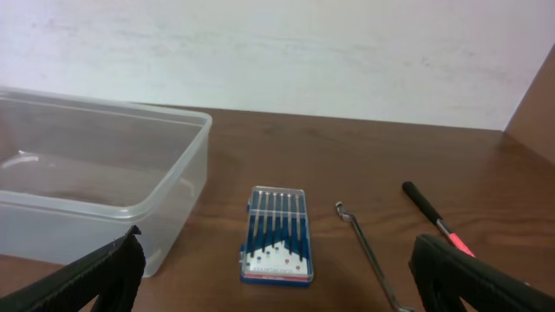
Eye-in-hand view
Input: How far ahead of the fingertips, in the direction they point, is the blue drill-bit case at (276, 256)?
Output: The blue drill-bit case at (276, 256) is 156 mm ahead.
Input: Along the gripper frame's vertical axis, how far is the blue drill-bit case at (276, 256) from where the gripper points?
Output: In the tool frame, the vertical correction needed to align with the blue drill-bit case at (276, 256) is 152 mm down.
